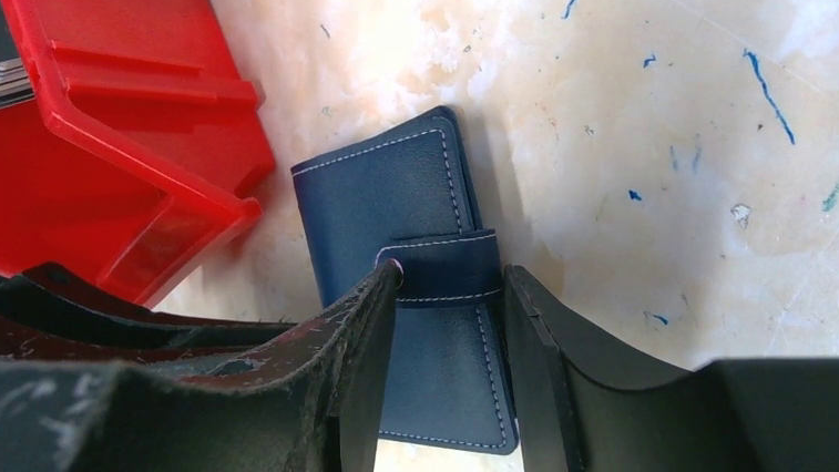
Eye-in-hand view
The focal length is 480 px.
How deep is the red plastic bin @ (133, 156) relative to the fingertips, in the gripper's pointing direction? 3.3 cm
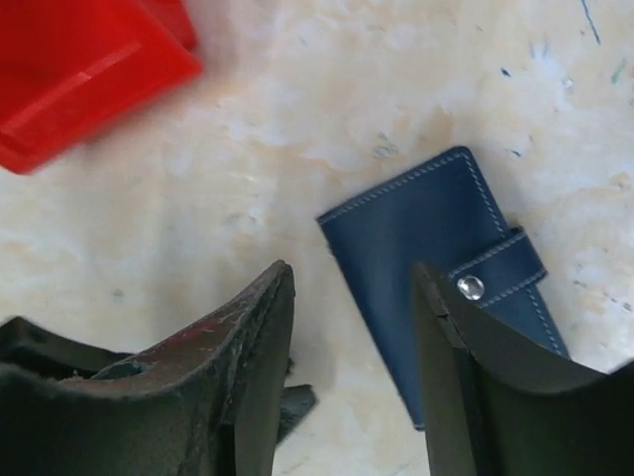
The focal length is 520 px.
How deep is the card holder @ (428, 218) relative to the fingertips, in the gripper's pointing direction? 5.2 cm
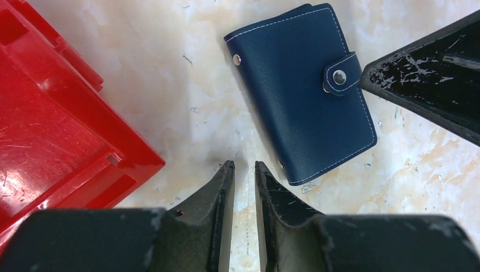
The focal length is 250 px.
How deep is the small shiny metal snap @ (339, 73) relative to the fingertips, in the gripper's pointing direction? 5.2 cm
